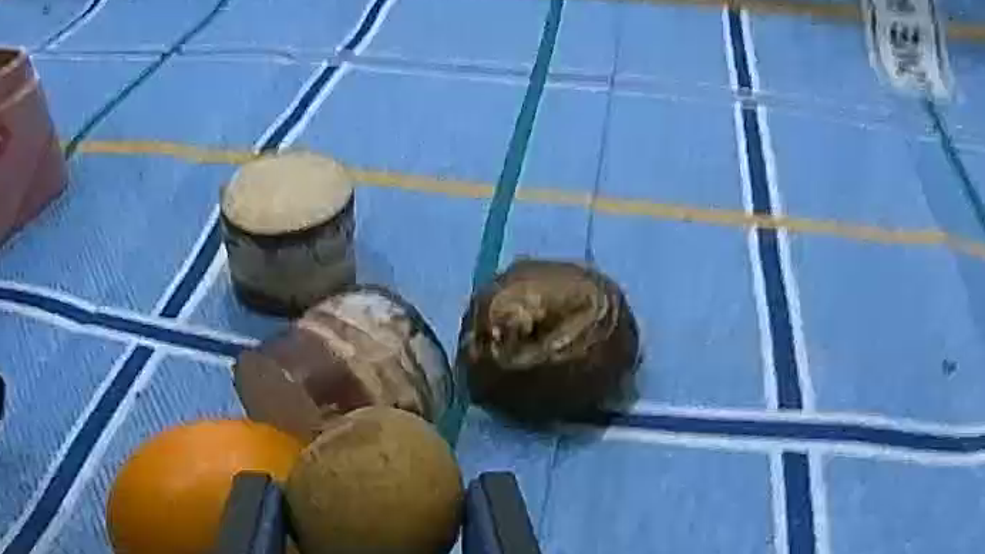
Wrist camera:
Numbering the items starting from the image's right edge, which gets number 1, the orange near (x=161, y=510) or the dark shrivelled fruit near (x=550, y=336)? Format: JSON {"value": "the dark shrivelled fruit"}
From the camera's view, the orange near (x=161, y=510) is on which side of the dark shrivelled fruit near (x=550, y=336): left or right? Format: JSON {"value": "left"}
